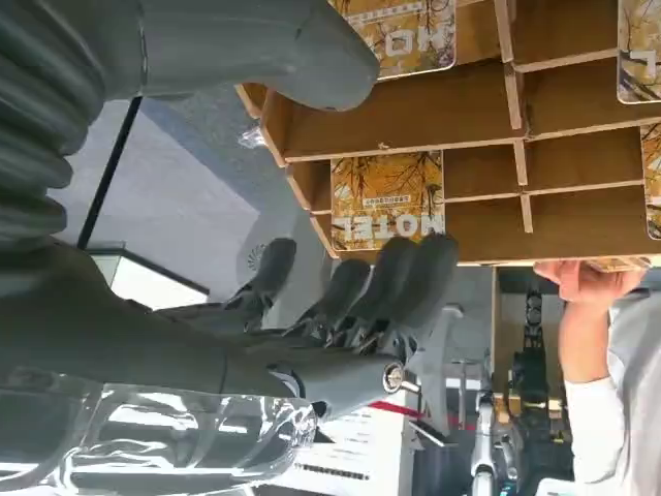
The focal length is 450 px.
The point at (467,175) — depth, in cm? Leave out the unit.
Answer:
19.1
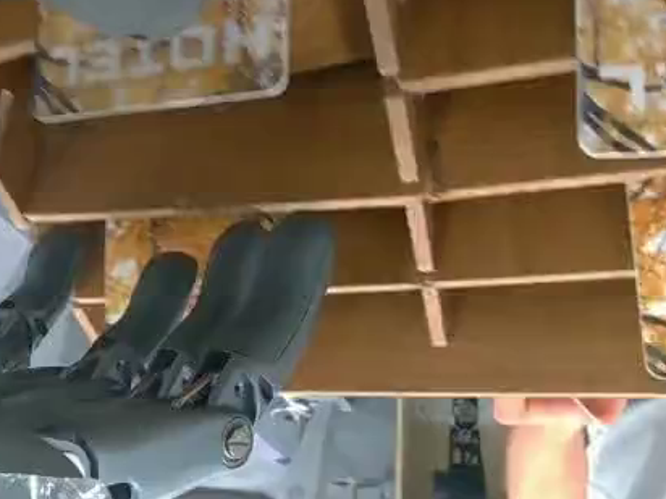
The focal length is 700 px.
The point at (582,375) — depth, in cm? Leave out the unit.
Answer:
17.9
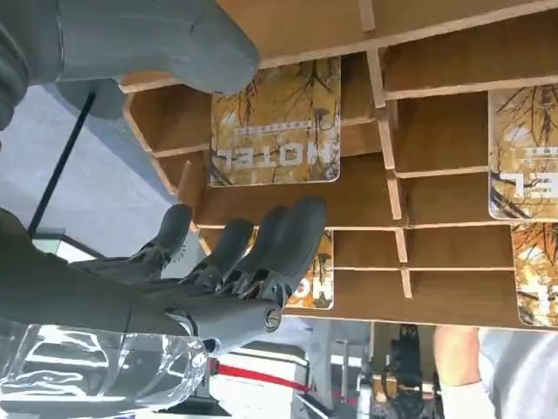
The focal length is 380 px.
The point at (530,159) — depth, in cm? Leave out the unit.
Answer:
13.1
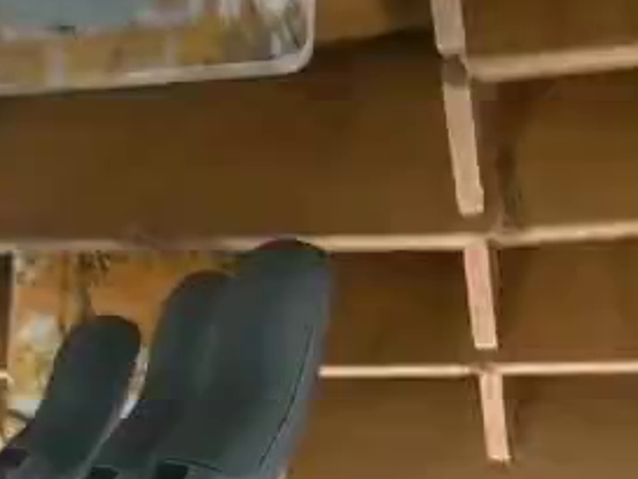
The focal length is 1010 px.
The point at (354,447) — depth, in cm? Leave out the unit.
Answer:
19.1
